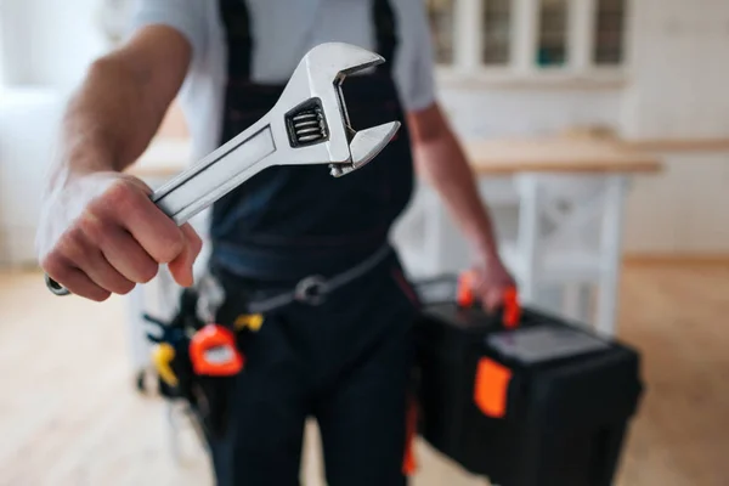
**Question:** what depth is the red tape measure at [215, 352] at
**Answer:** Roughly 1.35 m from the viewpoint.

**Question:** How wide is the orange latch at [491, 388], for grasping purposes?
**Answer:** Best guess: 0.05 m.

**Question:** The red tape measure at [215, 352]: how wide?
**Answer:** 0.07 m, roughly.

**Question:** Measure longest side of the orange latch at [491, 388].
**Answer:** Roughly 0.08 m.

